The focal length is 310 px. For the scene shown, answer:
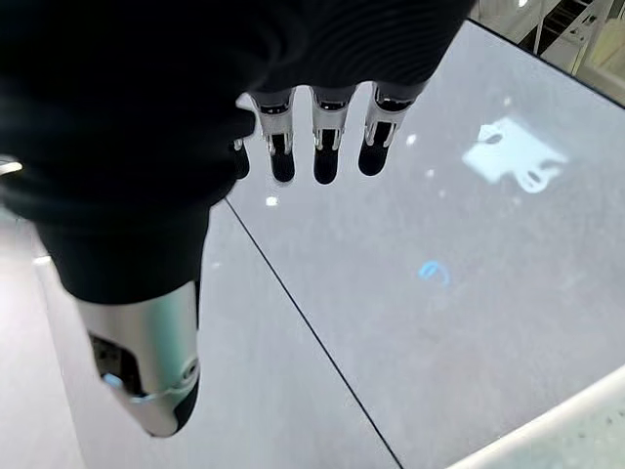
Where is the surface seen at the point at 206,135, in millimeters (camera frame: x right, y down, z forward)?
(-15, -19, 51)

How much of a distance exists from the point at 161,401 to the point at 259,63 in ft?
0.25

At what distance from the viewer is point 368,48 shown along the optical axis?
7.5 cm

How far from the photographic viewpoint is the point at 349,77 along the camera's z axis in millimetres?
86

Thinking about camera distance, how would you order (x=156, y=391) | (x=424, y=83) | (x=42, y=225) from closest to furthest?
(x=42, y=225)
(x=156, y=391)
(x=424, y=83)

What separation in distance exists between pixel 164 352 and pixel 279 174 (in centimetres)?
15.4

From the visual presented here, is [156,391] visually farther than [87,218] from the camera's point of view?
Yes

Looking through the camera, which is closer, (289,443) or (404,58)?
(404,58)

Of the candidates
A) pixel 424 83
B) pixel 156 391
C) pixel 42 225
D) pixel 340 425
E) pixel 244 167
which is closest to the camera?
pixel 42 225

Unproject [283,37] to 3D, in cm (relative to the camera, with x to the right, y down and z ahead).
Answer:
(-0.2, -3.7, 5.5)

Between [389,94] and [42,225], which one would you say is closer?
[42,225]

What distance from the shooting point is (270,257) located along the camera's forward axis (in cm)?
59.1

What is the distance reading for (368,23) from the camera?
68 millimetres

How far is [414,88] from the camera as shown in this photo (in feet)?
0.33

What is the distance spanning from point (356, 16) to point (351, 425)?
1.610 feet

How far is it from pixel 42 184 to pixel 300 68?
0.06 m

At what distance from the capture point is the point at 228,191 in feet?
0.21

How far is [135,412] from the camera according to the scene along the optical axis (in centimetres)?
7.6

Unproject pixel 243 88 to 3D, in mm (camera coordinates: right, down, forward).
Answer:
(-10, -28, 55)

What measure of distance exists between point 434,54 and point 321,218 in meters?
0.49

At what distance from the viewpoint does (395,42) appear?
0.07 metres

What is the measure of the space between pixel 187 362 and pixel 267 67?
0.209ft

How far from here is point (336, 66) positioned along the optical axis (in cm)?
8.0
